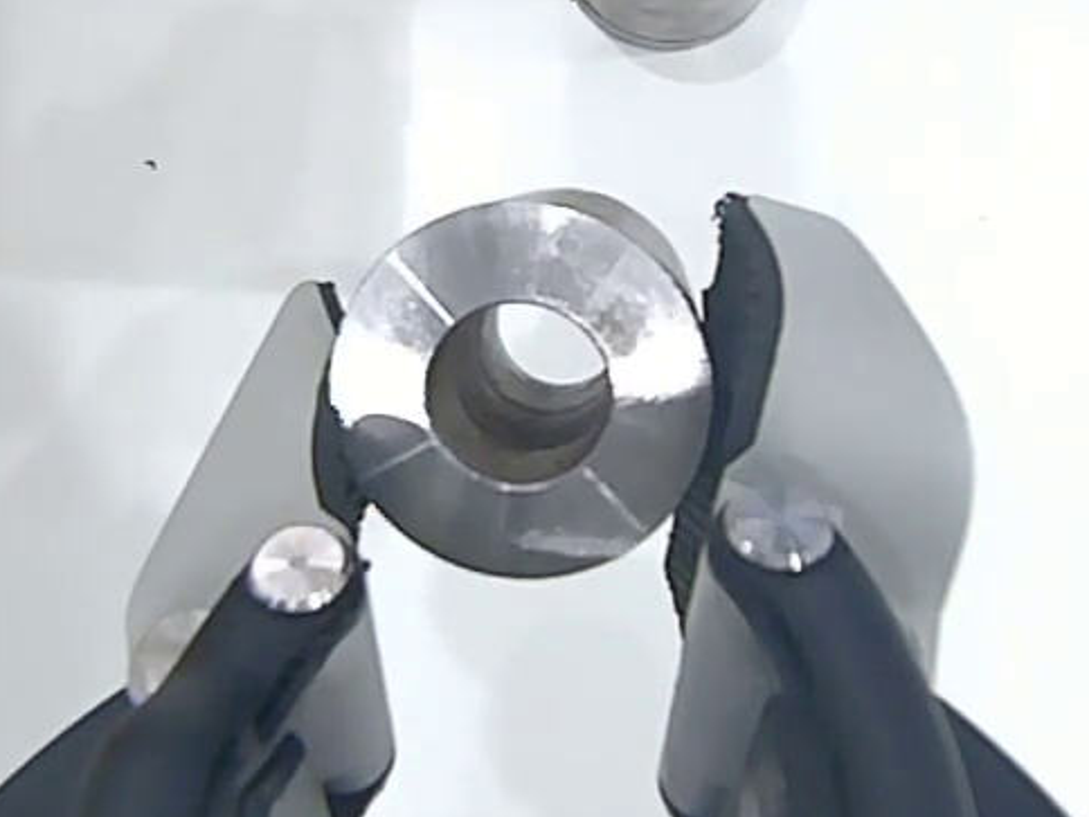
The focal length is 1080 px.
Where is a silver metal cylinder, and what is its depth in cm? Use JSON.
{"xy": [516, 464], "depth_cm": 10.4}
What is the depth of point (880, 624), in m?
0.079
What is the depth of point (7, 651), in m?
0.259
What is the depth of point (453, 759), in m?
0.255
